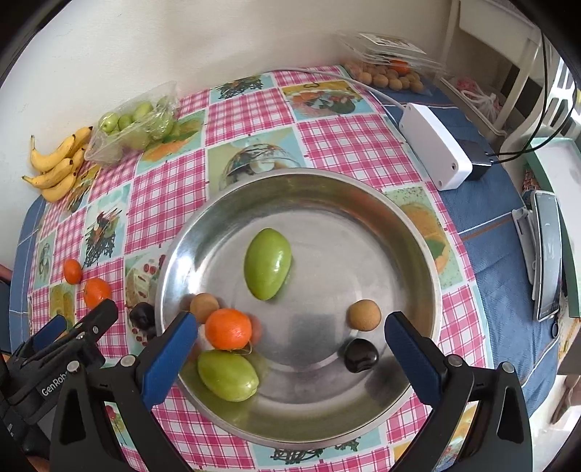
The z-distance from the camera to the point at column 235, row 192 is 19.4 cm.
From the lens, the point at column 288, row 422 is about 13.9 cm away.
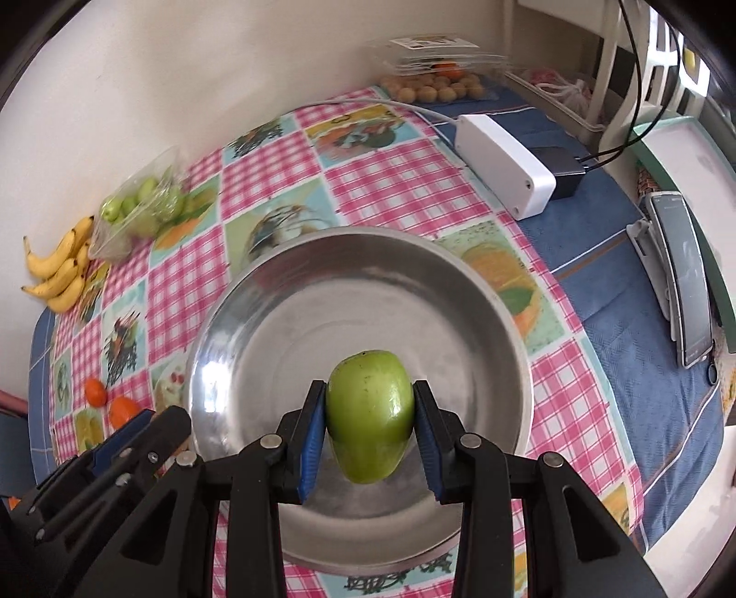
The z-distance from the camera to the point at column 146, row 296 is 26.3 cm.
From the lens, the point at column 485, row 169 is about 22.2 cm away.
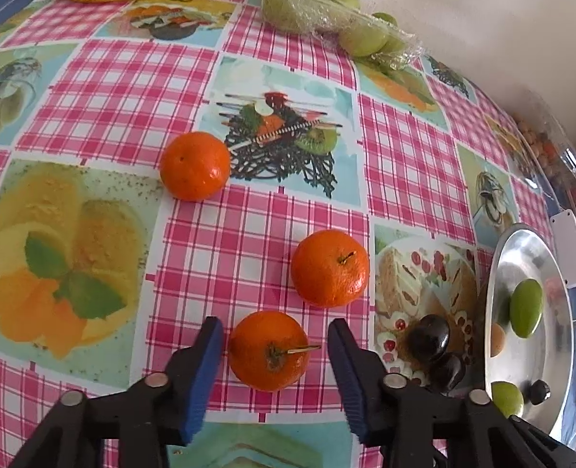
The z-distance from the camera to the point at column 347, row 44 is 24.7 cm.
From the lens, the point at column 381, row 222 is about 19.6 cm away.
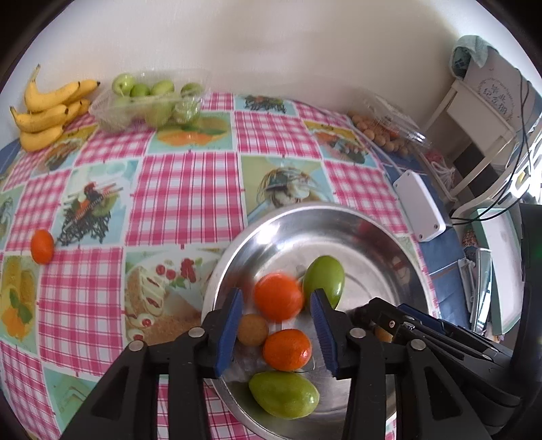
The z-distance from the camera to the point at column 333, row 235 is 21.9 cm.
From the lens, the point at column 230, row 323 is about 8.9 cm away.
